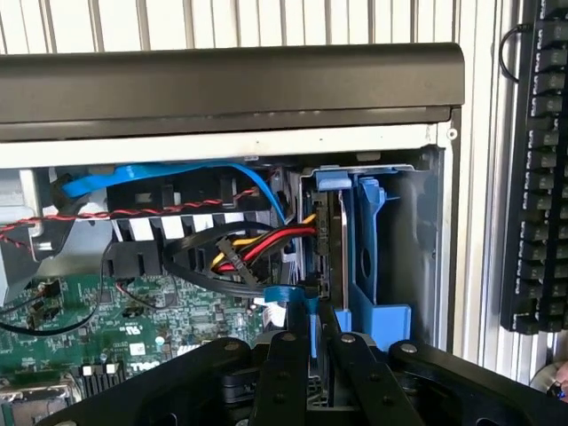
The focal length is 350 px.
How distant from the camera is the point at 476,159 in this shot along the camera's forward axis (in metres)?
0.344

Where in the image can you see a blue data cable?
[147, 172]

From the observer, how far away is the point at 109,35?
300 millimetres

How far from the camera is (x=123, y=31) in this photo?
301mm

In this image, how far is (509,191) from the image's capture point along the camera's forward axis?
343 millimetres

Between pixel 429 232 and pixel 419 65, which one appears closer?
pixel 419 65

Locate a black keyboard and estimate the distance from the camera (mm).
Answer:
(537, 169), 315 mm

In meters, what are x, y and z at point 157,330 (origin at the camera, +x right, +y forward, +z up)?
(-0.118, 0.325, -0.107)

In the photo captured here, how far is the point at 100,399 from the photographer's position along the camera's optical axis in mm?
77

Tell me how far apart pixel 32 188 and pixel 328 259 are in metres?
0.146

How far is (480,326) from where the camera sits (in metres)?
0.374

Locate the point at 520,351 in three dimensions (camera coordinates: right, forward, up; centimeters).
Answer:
(26.2, 38.2, -15.0)

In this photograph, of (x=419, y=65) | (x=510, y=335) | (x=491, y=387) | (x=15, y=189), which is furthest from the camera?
(x=510, y=335)

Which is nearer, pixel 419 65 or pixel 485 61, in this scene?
pixel 419 65

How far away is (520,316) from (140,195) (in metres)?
0.369

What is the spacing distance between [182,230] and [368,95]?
0.475 ft

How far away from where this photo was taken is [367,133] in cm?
15.8

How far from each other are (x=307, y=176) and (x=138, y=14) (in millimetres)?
243

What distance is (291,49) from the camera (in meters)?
0.155
